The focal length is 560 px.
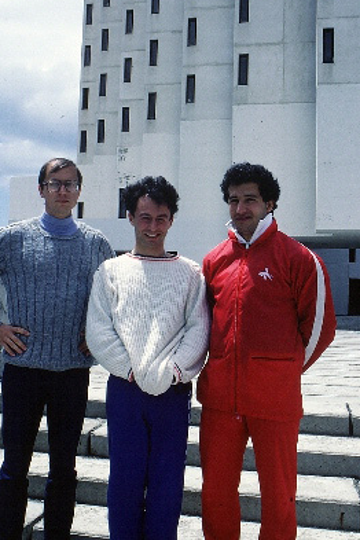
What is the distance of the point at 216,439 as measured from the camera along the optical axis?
248 cm

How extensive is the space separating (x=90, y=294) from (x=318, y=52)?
21.6 m

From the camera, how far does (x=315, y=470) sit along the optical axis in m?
3.46

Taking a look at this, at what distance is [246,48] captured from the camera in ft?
78.6

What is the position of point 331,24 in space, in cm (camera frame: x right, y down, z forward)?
(579, -940, 2154)

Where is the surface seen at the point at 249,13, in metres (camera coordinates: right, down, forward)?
(2.95, -10.93, 23.88)

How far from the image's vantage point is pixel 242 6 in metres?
24.0

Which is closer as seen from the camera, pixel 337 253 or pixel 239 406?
pixel 239 406

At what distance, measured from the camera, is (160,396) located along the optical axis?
2.47m

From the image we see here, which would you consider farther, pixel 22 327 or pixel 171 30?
pixel 171 30

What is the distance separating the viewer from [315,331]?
249cm

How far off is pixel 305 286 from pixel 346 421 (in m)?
1.71

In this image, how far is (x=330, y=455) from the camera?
345 centimetres

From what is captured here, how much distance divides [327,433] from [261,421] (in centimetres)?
162

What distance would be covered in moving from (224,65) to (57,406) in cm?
2489

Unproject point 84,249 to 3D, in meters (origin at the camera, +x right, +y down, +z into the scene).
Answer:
(-0.47, -0.10, 2.77)

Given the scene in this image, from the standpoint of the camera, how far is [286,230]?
2358 cm

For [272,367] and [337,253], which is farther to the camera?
[337,253]

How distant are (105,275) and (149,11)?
27.8 metres

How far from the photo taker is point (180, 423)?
250 centimetres

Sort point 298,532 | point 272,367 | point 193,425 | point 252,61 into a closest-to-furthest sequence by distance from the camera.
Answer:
1. point 272,367
2. point 298,532
3. point 193,425
4. point 252,61

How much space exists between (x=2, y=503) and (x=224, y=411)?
1.13 meters

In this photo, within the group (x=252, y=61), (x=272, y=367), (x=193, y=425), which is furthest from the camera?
(x=252, y=61)
